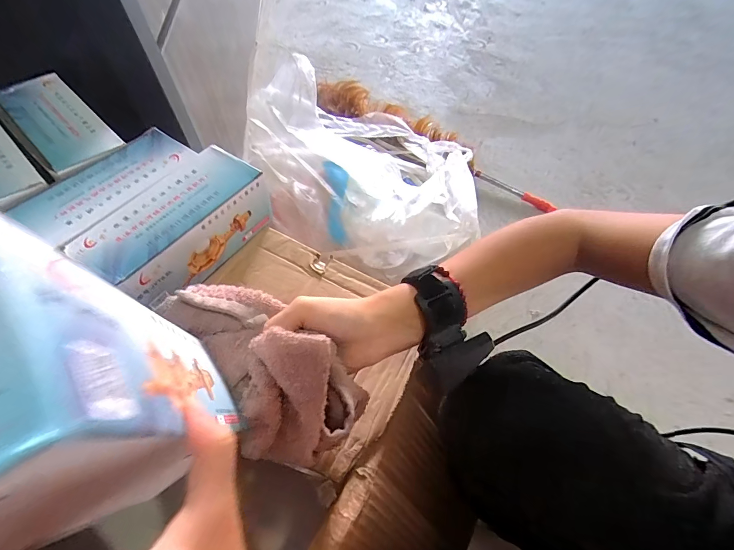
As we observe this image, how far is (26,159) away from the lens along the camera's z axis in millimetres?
374

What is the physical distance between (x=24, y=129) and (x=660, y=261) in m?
0.626

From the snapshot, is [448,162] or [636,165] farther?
[636,165]

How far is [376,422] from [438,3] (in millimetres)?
1642

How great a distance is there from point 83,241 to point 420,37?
1350 mm

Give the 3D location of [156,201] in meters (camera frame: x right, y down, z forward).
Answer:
(-0.214, -0.074, 0.359)

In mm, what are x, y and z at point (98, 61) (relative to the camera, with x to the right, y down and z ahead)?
(-340, -270, 447)

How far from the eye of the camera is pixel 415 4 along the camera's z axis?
1383 millimetres

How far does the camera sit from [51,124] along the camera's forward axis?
408 mm

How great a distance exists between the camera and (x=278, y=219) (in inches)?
28.47

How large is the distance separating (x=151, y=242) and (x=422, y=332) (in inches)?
10.39

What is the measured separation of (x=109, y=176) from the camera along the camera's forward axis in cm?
37.3

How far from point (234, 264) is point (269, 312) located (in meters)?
0.158

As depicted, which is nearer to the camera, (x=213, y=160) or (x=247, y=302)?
(x=247, y=302)

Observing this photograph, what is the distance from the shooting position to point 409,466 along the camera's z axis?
330mm

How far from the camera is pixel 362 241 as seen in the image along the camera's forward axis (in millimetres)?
645

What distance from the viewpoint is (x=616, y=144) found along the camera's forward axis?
102.8cm

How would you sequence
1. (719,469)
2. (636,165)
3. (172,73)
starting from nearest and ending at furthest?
(719,469) → (172,73) → (636,165)

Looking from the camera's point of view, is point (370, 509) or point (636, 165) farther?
point (636, 165)

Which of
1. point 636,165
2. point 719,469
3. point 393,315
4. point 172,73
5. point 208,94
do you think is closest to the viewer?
point 393,315

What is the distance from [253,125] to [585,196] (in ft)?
2.734

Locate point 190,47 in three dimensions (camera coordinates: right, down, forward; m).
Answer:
(-0.295, -0.382, 0.592)

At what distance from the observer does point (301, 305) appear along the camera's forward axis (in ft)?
0.872
